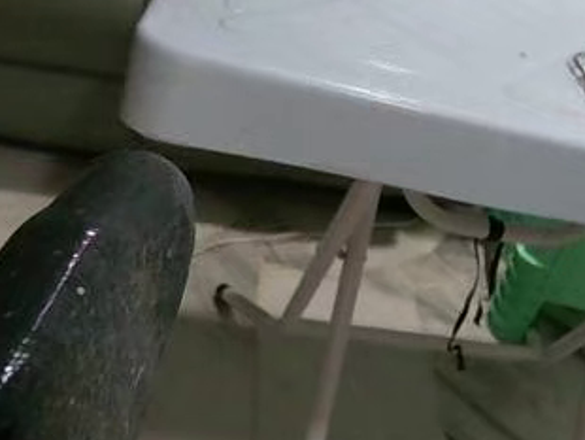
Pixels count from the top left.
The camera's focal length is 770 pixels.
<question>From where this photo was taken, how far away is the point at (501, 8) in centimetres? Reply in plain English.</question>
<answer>Looks like 50.7 cm.</answer>
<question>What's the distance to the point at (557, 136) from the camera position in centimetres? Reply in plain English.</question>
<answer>The camera is 34.6 cm from the point at (557, 136).</answer>
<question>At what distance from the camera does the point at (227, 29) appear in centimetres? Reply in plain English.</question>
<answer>I'd estimate 36.8 cm.</answer>
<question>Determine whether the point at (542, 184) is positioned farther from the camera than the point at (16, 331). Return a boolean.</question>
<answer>True</answer>
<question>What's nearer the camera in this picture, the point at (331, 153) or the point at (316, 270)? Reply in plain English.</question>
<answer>That's the point at (331, 153).</answer>
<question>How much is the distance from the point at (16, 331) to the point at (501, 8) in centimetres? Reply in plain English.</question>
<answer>Approximately 49.7 cm.</answer>
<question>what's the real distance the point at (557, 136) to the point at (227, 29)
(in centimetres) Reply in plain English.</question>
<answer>About 16.7 cm.</answer>
